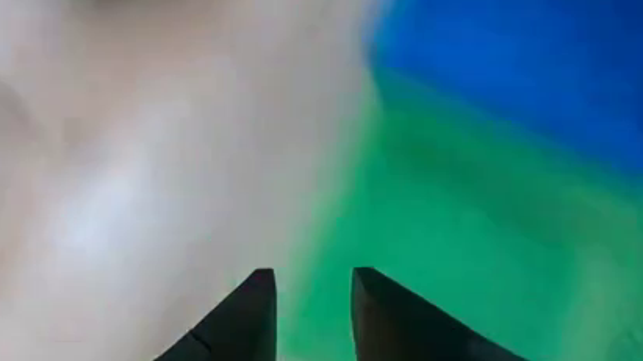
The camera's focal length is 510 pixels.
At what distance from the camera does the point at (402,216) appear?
Roughly 30.9 cm from the viewpoint.
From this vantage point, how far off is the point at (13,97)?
Looks like 28.4 cm.
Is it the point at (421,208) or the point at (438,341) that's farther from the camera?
Looks like the point at (421,208).
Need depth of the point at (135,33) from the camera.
That's 30.5 cm.
